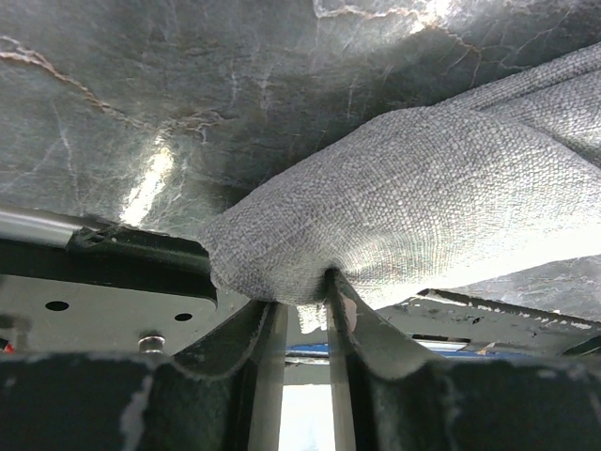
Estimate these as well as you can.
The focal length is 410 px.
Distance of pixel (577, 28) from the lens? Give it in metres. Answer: 0.097 metres
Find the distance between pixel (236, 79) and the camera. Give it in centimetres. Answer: 8.9 centimetres
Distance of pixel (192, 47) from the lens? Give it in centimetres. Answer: 8.1 centimetres
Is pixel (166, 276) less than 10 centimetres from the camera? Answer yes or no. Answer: no
